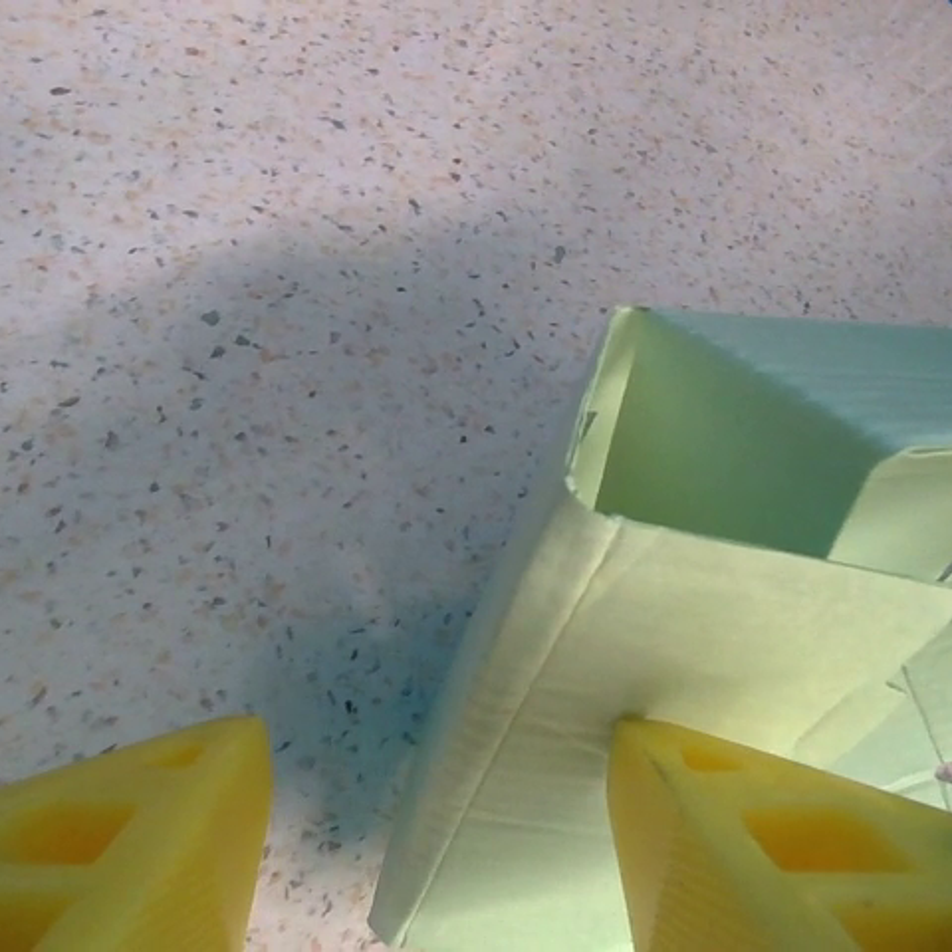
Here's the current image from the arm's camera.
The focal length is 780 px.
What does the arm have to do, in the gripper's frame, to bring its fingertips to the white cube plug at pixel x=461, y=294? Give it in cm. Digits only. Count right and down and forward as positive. Not in frame
